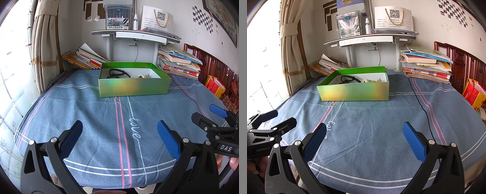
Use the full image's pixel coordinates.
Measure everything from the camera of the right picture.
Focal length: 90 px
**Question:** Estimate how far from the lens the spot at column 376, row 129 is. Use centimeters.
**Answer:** It's about 22.9 cm away.

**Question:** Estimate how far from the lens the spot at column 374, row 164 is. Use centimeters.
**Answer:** It's about 14.8 cm away.

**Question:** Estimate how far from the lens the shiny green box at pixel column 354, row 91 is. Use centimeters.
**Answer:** It's about 32.0 cm away.

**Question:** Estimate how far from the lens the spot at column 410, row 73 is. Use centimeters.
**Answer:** It's about 46.4 cm away.

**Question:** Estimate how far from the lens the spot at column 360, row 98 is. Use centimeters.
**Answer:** It's about 33.3 cm away.

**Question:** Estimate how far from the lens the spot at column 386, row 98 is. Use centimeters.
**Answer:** It's about 32.1 cm away.

